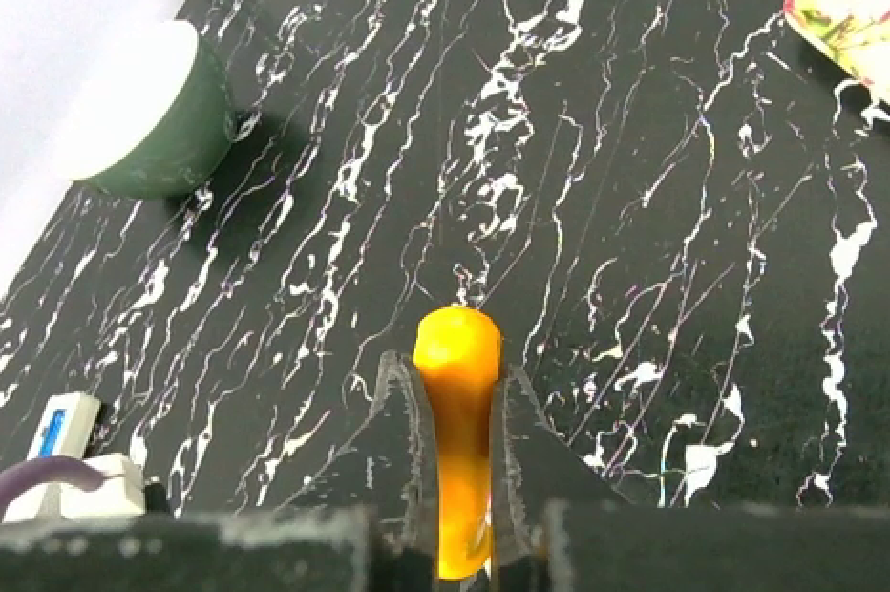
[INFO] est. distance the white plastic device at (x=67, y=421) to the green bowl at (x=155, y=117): 25.6 cm
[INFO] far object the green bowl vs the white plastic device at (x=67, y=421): The green bowl
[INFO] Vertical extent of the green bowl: 7.4 cm
